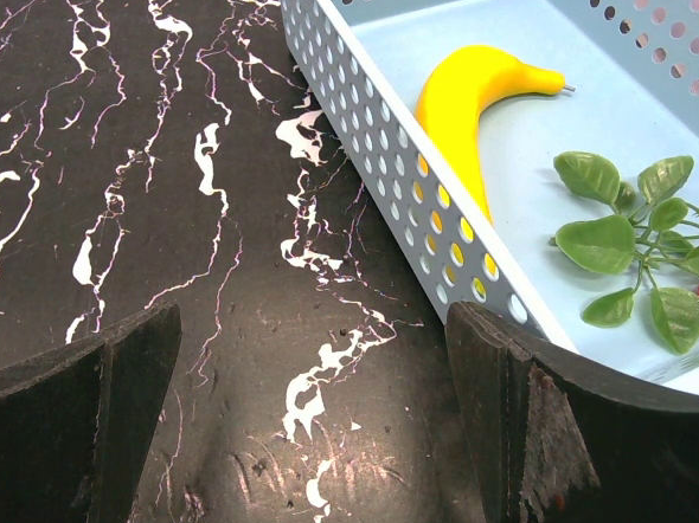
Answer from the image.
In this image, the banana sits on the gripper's right.
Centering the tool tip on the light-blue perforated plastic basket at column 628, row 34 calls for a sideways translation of 0.19 meters right.
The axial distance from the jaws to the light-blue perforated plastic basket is 0.20 meters.
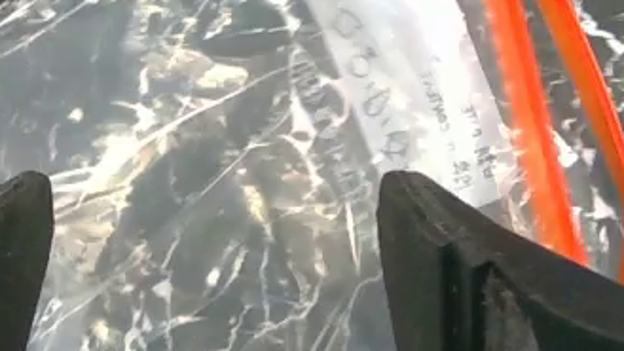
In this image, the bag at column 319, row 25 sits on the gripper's right.
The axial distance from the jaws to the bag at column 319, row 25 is 0.14 meters.
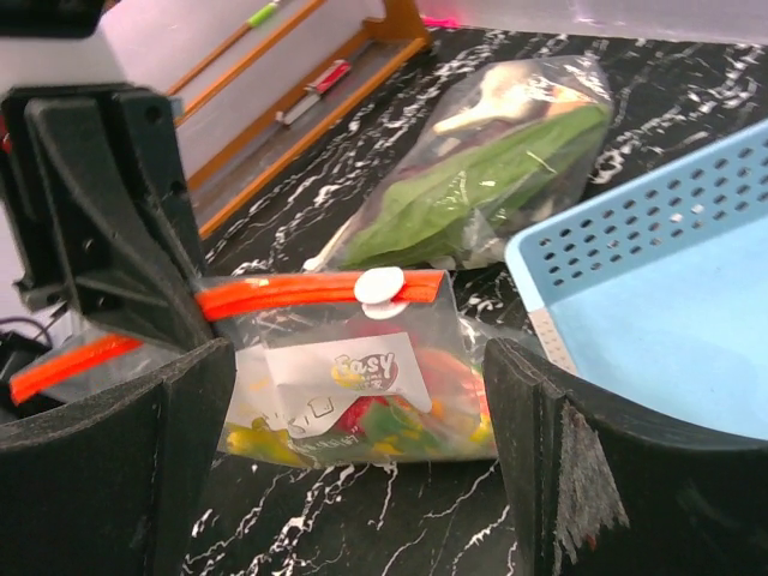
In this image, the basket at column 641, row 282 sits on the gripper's right.
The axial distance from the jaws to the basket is 0.15 meters.
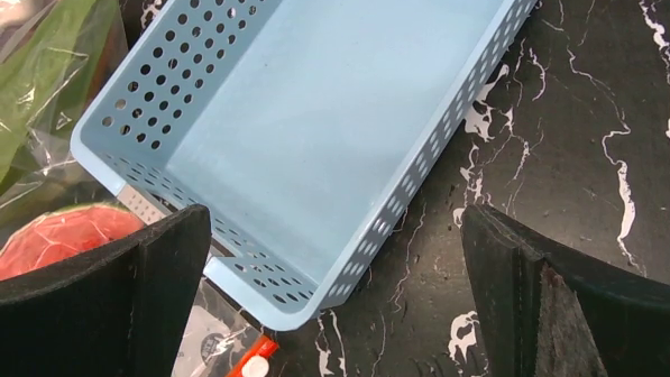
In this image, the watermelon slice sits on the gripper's left.
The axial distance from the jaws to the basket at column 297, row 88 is 0.19 meters.
